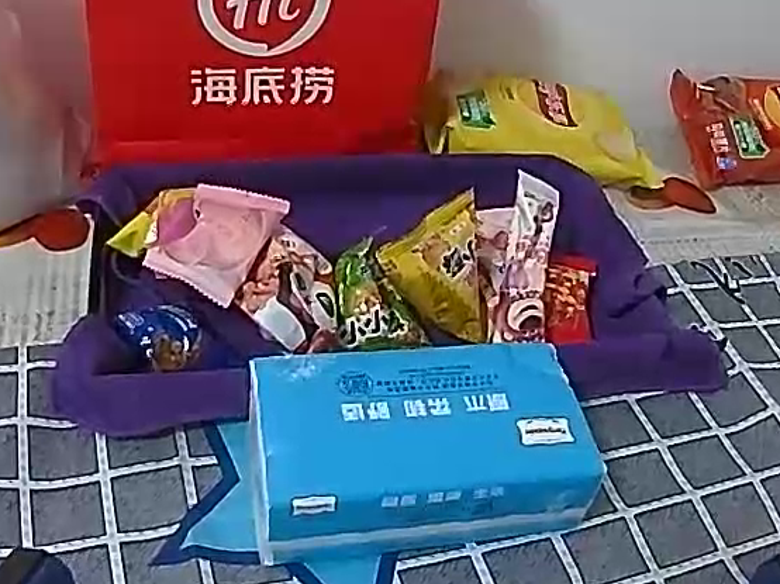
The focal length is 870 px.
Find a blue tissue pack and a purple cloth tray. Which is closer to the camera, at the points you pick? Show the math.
Blue tissue pack: pixel (445, 443), depth ≈ 38.1 cm
Purple cloth tray: pixel (352, 196), depth ≈ 60.0 cm
Compare the depths: 38.1 < 60.0
Answer: blue tissue pack
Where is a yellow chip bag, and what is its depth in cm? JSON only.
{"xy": [430, 265], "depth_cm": 46.6}
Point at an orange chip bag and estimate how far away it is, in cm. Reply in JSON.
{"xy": [751, 131], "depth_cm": 70.7}
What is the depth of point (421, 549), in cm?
40.5
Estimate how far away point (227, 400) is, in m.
0.428
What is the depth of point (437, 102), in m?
0.653
